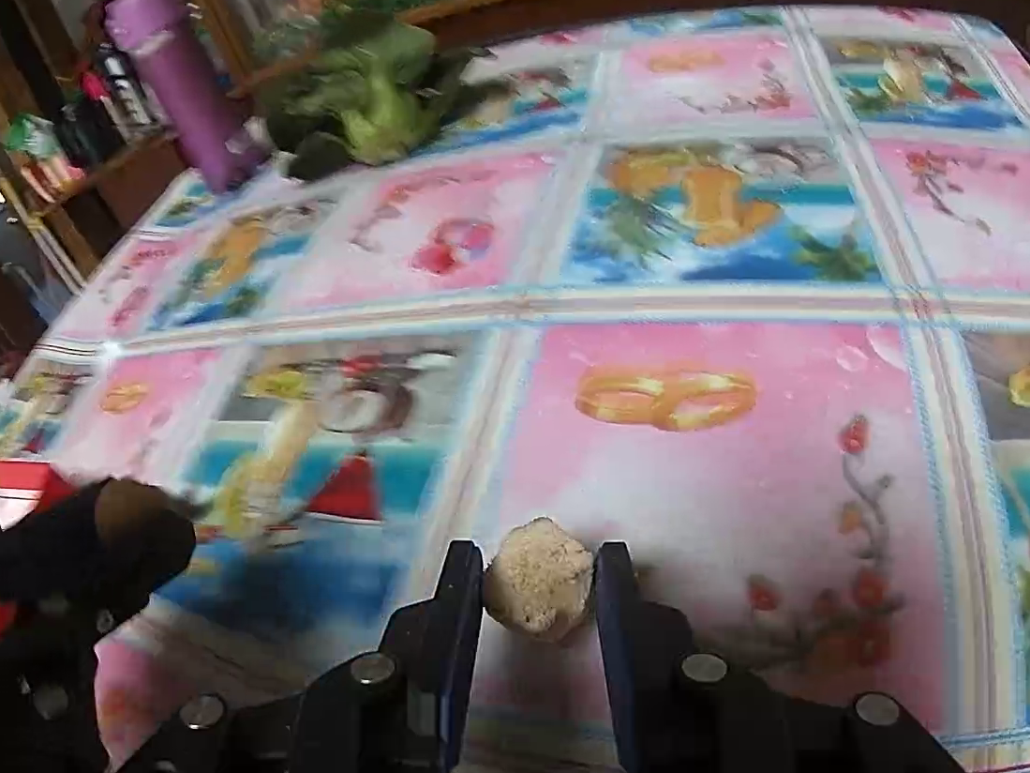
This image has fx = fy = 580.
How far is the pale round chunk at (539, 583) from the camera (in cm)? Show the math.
True size ≈ 2.4 cm
Edge pixels: (515, 630), (567, 533)
Size in the image = √((567 − 515)² + (630 − 533)²) = 110 px
Depth = focal length × true size / size in the image = 580 × 2.4 / 110 = 12.7 cm
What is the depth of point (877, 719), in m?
0.063
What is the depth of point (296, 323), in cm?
25.5
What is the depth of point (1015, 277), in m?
0.161
